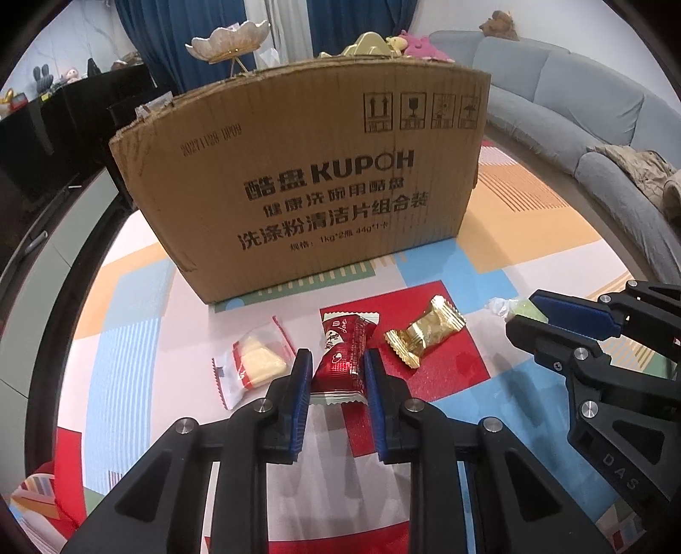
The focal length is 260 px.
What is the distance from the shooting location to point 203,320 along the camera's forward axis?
0.640 ft

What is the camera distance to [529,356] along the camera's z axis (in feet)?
0.479

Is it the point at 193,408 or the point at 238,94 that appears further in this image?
the point at 193,408

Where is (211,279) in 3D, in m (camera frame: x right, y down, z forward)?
(-0.093, -0.008, 0.177)

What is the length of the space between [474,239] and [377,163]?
0.438ft

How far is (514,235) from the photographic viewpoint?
0.221m

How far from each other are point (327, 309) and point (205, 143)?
0.136 m

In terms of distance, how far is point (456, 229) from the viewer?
0.700 ft

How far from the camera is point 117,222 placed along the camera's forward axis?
1.207m

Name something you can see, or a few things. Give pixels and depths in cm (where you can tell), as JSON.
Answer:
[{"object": "colourful patterned mat", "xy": [128, 341], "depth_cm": 18.8}, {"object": "grey sofa", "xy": [574, 111]}, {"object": "open-topped cardboard box", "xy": [324, 188], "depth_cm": 14.8}, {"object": "red-wrapped snack", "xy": [342, 356], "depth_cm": 11.6}, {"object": "gold-wrapped snack", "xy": [425, 335], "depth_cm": 15.9}, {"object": "green candy", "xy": [525, 308], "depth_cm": 11.3}]

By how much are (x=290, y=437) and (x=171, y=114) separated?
0.145 m

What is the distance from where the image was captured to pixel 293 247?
0.179m

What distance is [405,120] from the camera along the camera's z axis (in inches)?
4.87

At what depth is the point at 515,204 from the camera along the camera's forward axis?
0.255 m

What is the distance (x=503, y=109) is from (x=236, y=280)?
1152mm

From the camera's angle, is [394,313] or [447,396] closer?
[447,396]

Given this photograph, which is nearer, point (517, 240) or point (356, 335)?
point (356, 335)

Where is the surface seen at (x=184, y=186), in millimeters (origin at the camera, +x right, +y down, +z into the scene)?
(-84, -57, 118)
